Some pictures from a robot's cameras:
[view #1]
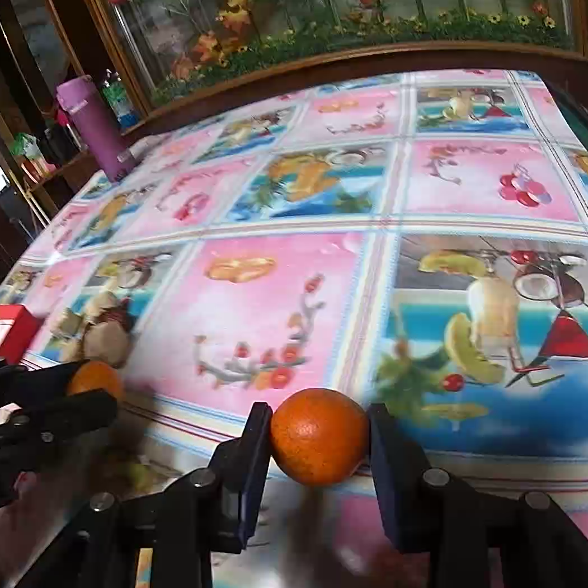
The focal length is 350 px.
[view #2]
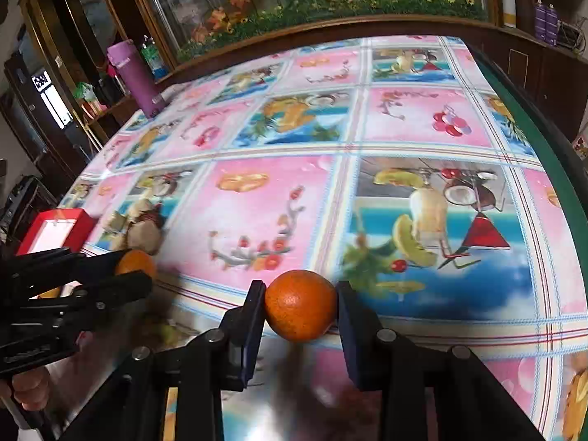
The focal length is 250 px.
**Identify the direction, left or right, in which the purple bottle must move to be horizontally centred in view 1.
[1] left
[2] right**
2

